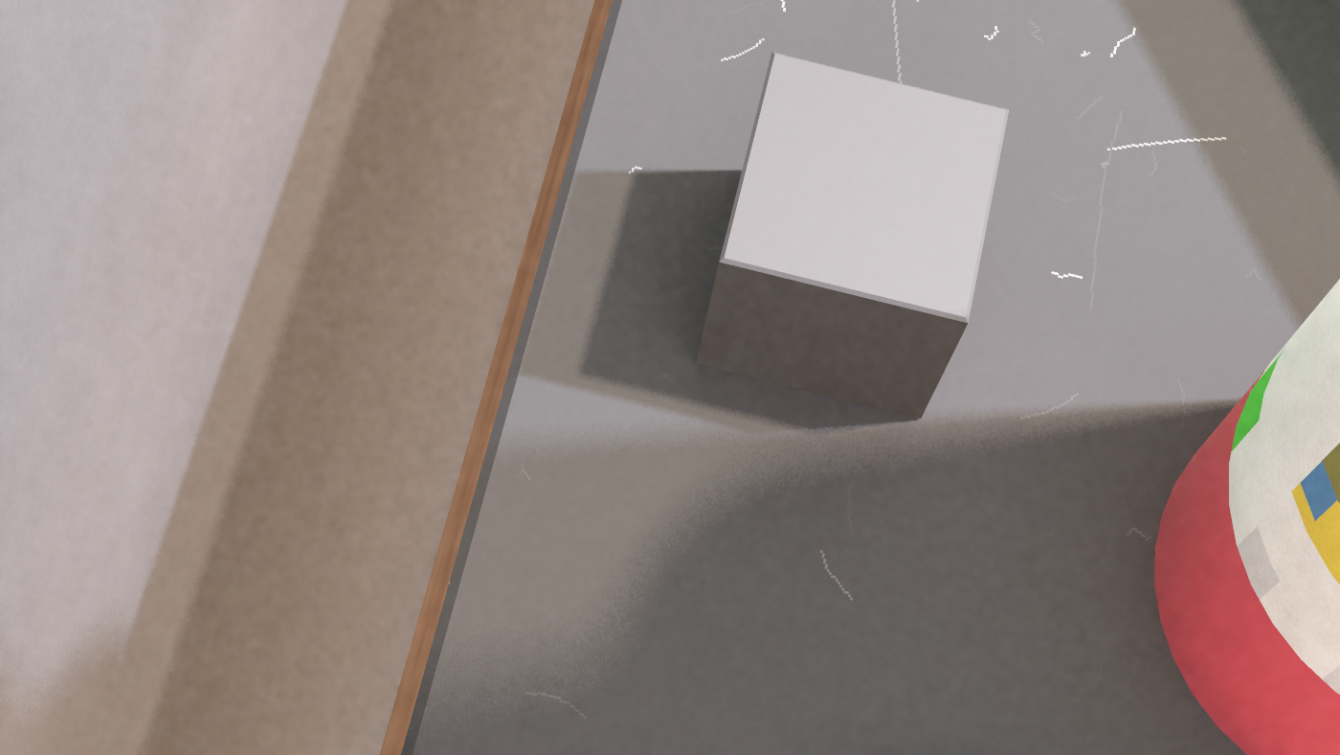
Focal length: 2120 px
Find the depth of the block at (854, 236). Answer in a sentence.
The depth at the block at (854, 236) is 34.1 cm.
Checking: how far is the block at (854, 236) from point (1075, 246)? Answer in a sentence.
The distance of the block at (854, 236) from point (1075, 246) is about 6.7 cm.
From the camera's point of view, is point (623, 138) more than 77 cm away? Yes or no?
No
Depth of point (1075, 246) from the viewer? Answer in a sentence.
Along the camera's viewing axis, point (1075, 246) is 39.1 cm out.
